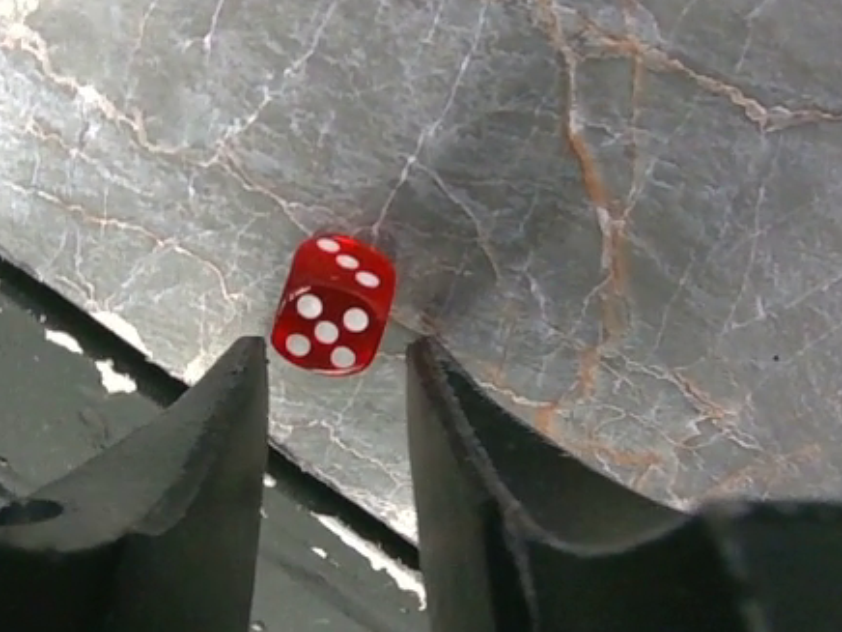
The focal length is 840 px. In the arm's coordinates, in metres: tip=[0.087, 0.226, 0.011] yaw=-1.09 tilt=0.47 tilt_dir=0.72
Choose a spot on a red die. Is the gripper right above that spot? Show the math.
Red die: pixel (340, 279)
Going straight down, the gripper lands at: (336, 351)
Gap right in the image ≈ 0.001 m
Gap up in the image ≈ 0.017 m
Image right, in the arm's axes = (cos(yaw), sin(yaw)) = (cos(-1.09), sin(-1.09)) = (0.462, -0.887)
Image up, in the arm's axes = (-sin(yaw), cos(yaw)) = (0.887, 0.462)
Move = gap right × image right + gap up × image up = 0.001 × (0.462, -0.887) + 0.017 × (0.887, 0.462) = (0.016, 0.007) m
New position = tip + move = (0.087, 0.226) + (0.016, 0.007) = (0.103, 0.233) m
Distance to move = √(0.016² + 0.007²) = 0.017 m
Lined up (within 0.02 m)? 0.017 < 0.02, so yes
